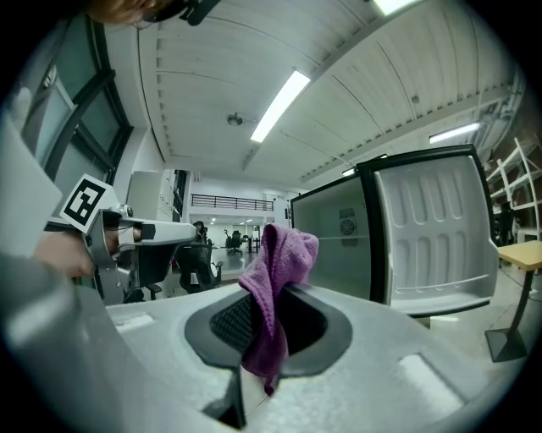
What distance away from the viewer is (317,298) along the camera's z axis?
0.070 metres

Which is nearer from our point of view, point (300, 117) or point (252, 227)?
point (300, 117)

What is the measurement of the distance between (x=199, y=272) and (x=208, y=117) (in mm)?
2262

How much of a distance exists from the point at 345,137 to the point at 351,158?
2.069 feet

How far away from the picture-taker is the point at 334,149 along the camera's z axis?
251.1 centimetres

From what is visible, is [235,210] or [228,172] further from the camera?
[235,210]

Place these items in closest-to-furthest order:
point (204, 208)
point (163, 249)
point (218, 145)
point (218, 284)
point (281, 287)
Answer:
point (281, 287) < point (163, 249) < point (218, 284) < point (218, 145) < point (204, 208)

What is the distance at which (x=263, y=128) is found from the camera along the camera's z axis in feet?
5.050

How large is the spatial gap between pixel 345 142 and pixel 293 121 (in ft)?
4.226

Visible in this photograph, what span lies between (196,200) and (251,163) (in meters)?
2.698

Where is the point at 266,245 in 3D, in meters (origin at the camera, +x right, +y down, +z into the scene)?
(-0.004, 0.021, 0.098)

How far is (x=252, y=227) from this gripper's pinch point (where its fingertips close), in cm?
434.2

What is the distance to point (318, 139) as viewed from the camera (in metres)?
2.260

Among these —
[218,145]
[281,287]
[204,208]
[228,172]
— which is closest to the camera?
[281,287]

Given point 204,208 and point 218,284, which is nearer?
point 218,284

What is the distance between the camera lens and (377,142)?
197.6cm

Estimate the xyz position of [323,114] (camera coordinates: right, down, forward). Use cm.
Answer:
(83.4, -166.1, 163.8)

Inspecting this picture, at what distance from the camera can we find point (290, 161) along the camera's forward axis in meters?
3.045

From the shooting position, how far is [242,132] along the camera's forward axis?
2.004 m

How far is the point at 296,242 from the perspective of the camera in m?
0.096

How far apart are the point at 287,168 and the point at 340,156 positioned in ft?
4.631

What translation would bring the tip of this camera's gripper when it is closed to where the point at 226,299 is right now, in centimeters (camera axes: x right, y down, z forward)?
(-2.0, -0.5, -4.1)

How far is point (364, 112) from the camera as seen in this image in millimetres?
1456

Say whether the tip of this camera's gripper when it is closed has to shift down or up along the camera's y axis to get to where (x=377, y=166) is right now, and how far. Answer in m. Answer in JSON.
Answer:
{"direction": "up", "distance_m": 0.198}

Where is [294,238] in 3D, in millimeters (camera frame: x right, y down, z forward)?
(17, 16, 97)

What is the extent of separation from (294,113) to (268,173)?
1.811 m

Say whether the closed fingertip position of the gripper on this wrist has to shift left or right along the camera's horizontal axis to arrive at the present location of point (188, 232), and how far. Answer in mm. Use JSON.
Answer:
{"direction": "left", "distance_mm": 111}
